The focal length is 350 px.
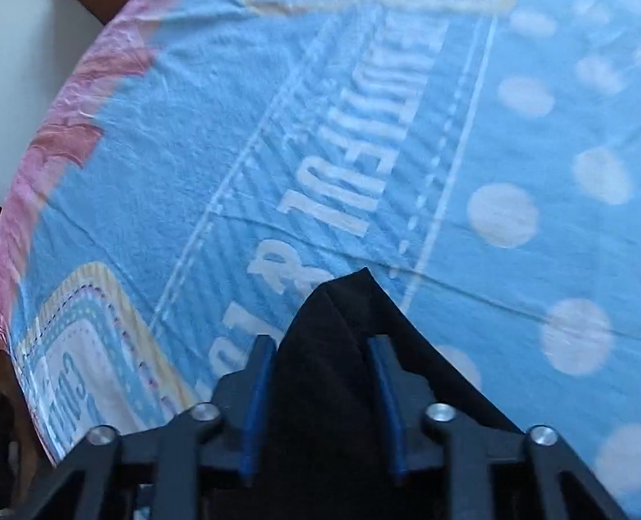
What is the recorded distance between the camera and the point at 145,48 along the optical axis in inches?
12.93

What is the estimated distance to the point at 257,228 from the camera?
0.586 ft

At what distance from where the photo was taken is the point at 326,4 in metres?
0.233

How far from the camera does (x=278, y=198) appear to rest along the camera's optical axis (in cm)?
18.0

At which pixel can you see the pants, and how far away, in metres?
[331, 374], 0.122 metres

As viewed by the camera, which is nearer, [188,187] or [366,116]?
[366,116]

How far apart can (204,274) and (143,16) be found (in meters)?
0.426

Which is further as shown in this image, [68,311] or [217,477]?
[68,311]

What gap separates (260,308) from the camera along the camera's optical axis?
0.161 meters

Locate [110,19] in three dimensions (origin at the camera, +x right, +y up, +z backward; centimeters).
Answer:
(-121.9, 139.3, -141.8)

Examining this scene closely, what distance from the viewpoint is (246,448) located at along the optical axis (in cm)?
7.0

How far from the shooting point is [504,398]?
0.111m

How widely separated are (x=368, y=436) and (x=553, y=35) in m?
0.239

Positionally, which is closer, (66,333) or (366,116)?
(366,116)

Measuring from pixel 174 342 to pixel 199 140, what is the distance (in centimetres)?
14.0

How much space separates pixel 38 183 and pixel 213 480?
0.452 metres

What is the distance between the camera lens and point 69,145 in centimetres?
32.6

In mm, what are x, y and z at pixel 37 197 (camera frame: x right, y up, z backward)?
(-348, 75, -326)
